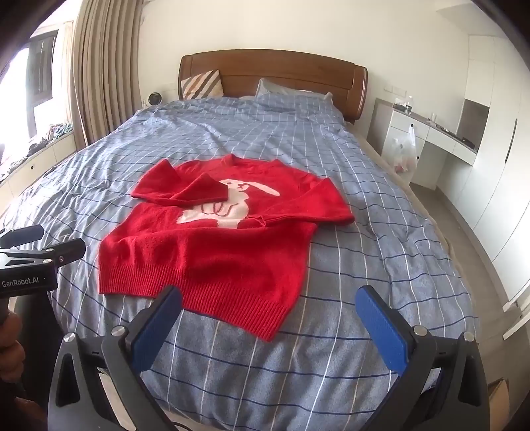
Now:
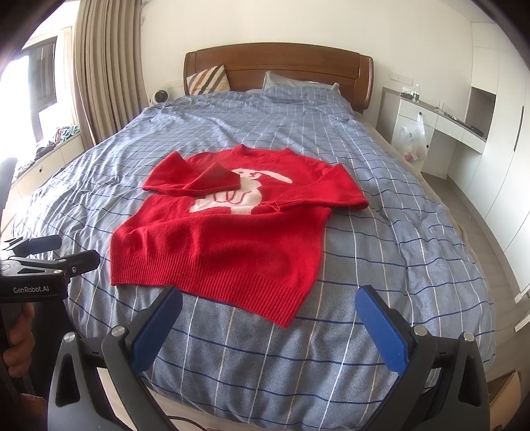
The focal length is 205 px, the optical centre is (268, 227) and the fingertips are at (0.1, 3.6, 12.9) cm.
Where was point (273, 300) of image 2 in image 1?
[257, 315]
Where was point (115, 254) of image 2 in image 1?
[103, 263]
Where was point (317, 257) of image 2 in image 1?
[301, 273]
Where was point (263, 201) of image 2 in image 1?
[249, 214]
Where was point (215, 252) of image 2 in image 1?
[200, 266]
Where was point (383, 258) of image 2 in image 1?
[367, 274]
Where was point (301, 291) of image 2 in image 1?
[285, 307]
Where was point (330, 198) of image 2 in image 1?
[316, 213]
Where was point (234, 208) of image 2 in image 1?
[221, 221]
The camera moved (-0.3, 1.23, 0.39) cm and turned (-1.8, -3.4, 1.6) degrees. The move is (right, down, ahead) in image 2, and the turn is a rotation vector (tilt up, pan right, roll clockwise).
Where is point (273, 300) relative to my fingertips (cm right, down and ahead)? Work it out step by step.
Same point in image 1: (257, 315)
Lens distortion: small
Without the rotation = (257, 315) rotated by (1.8, 3.4, -1.6) degrees = (272, 307)
Parallax in y = 307 - 300 = 7 px, too small to triangulate
Depth by eye ≈ 22.4 cm
Right of the camera ≈ 0.7 cm
Down from the camera ≈ 8.4 cm
From the fingertips = (right, down, depth) - fingertips = (0.7, 8.4, 22.4) - (0.1, 3.6, 12.9) = (0.6, 4.8, 9.5) cm
Between the fingers? no
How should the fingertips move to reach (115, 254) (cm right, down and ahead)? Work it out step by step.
Same point in image 1: (103, 263)
Lens distortion: too large to triangulate
Depth by eye ≈ 24.9 cm
Right of the camera ≈ -23.7 cm
Down from the camera ≈ 4.2 cm
From the fingertips = (right, down, depth) - fingertips = (-23.7, 4.2, 24.9) - (0.1, 3.6, 12.9) = (-23.8, 0.6, 12.0) cm
Between the fingers? no
